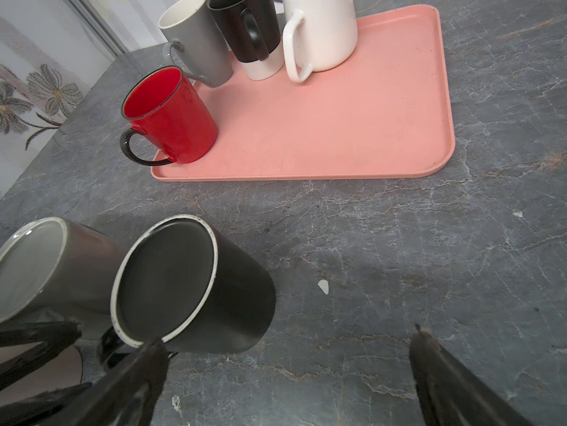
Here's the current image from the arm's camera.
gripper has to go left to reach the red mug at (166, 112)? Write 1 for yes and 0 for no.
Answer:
1
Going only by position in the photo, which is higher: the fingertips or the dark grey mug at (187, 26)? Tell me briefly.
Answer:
The dark grey mug at (187, 26) is higher in the photo.
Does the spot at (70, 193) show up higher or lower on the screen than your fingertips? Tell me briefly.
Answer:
In the camera image, the spot at (70, 193) appears higher than the fingertips.
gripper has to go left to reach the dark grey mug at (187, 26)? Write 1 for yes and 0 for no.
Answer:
1
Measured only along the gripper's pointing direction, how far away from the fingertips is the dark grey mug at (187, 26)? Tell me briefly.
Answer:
Looks like 13.7 in.
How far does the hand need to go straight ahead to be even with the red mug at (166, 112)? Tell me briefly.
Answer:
That'd be 9.4 in.
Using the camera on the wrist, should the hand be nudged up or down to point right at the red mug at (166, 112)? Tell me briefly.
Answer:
Up, in the image.
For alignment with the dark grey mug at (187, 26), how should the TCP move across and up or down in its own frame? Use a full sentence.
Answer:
The gripper should go 5.2 in to the left and 5.8 in up.
